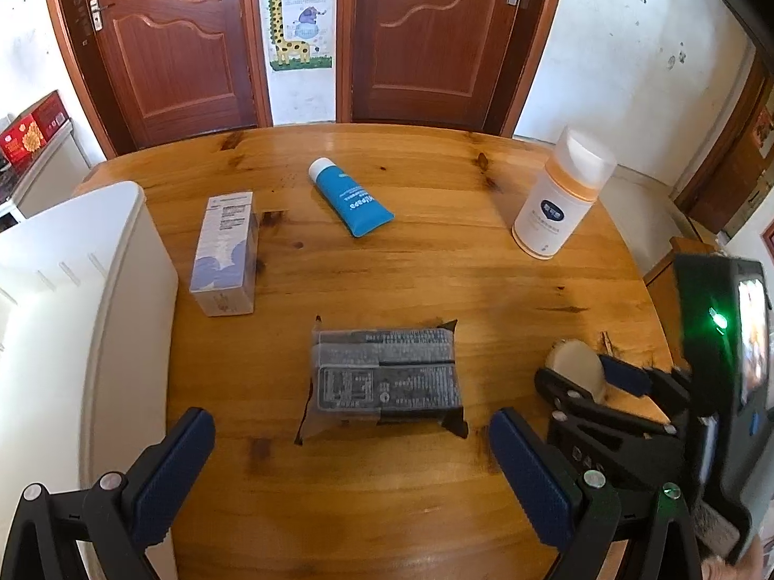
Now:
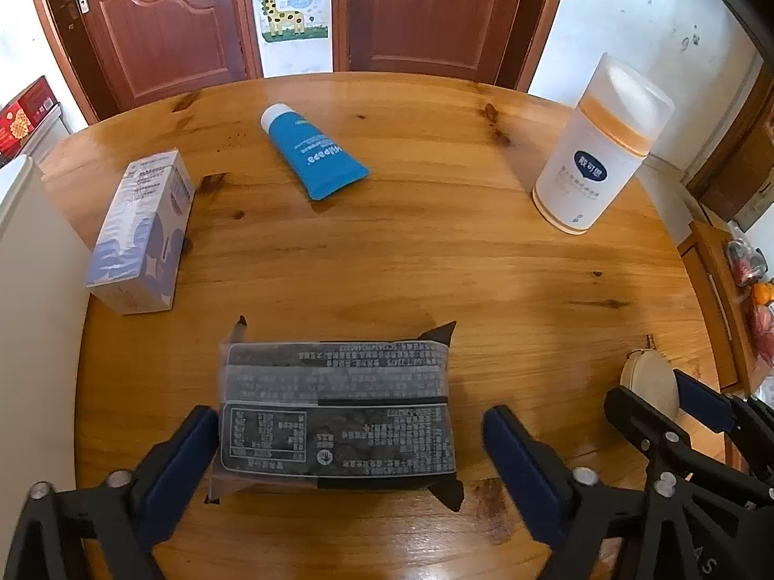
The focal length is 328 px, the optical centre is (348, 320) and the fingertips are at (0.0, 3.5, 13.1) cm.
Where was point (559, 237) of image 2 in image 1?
[532, 262]
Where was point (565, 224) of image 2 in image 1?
[536, 252]
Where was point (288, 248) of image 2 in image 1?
[340, 270]
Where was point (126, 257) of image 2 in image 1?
[227, 271]
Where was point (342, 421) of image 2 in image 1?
[394, 375]
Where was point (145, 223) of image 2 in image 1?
[239, 247]
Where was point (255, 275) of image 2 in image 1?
[317, 289]
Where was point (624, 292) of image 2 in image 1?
[584, 300]
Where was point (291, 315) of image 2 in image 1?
[347, 317]
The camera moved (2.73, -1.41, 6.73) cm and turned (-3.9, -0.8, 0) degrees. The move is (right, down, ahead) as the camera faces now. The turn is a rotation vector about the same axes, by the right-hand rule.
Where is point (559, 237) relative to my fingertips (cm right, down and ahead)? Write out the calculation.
Match in image 1: (532, 262)
Lens distortion: too large to triangulate
Estimated depth ~ 16.6 cm
Right of the camera ~ 12.9 cm
Down from the camera ~ -5.1 cm
From the fingertips = (right, down, depth) - fingertips = (12.9, -5.1, 16.6) - (0.0, 3.5, 13.1) = (12.9, -8.6, 3.5) cm
Between the fingers? no
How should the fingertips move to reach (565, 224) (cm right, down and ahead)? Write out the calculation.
Match in image 1: (536, 252)
Lens distortion: too large to triangulate
Estimated depth ~ 16.1 cm
Right of the camera ~ 13.1 cm
Down from the camera ~ -5.8 cm
From the fingertips = (right, down, depth) - fingertips = (13.1, -5.8, 16.1) - (0.0, 3.5, 13.1) = (13.1, -9.3, 3.0) cm
Between the fingers? no
